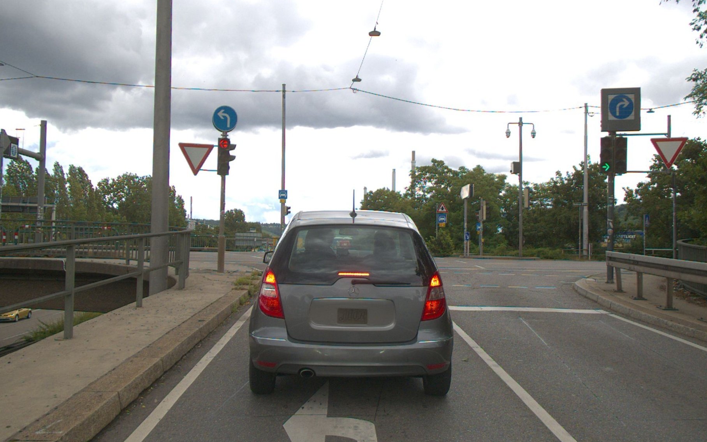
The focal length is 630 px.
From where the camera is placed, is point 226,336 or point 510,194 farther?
point 510,194

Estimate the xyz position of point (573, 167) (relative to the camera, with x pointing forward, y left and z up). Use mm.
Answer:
(50991, -17949, 4131)

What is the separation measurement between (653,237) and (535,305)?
37.9m

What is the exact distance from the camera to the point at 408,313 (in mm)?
5027

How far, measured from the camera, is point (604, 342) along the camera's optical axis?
26.5 feet

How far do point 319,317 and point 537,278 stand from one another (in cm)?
1416

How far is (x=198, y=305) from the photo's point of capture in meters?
9.45

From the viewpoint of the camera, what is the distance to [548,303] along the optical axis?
12.1 m

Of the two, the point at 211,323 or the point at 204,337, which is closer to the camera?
the point at 204,337

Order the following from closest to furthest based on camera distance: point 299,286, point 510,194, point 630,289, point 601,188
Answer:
1. point 299,286
2. point 630,289
3. point 601,188
4. point 510,194

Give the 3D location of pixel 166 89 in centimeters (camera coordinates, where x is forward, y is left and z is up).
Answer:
(1158, 344, 230)

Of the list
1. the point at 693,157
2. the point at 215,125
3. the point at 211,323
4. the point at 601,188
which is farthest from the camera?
the point at 601,188

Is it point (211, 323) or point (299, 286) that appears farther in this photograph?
point (211, 323)

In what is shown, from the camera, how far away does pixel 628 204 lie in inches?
2007

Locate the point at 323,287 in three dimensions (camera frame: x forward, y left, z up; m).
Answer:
(5.05, 0.24, -0.51)

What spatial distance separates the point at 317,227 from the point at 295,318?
2.41 feet

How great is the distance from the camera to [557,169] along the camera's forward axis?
170ft

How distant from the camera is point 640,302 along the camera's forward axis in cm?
1119

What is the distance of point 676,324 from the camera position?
919 cm

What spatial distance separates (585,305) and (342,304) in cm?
850

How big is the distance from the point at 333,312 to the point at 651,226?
173ft

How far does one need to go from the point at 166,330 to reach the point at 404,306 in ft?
11.3

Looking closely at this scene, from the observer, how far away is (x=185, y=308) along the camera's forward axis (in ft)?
30.3
